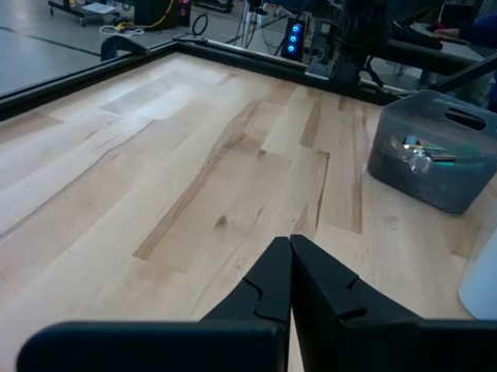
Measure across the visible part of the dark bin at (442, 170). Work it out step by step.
Real size ≈ 12.9 cm
Opposite edges: (380, 119), (495, 173)
Size in pixels = √((495 − 380)² + (173 − 119)²) = 127 px
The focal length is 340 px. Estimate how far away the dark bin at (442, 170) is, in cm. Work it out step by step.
Distance = focal length × real size ÷ size in pixels = 340 × 12.9 ÷ 127 = 34.5 cm
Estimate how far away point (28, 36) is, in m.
3.309
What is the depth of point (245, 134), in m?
0.452
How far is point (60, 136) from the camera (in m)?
0.365
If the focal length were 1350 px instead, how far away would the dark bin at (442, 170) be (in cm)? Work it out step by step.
Distance = focal length × real size ÷ size in pixels = 1350 × 12.9 ÷ 127 = 137.1 cm
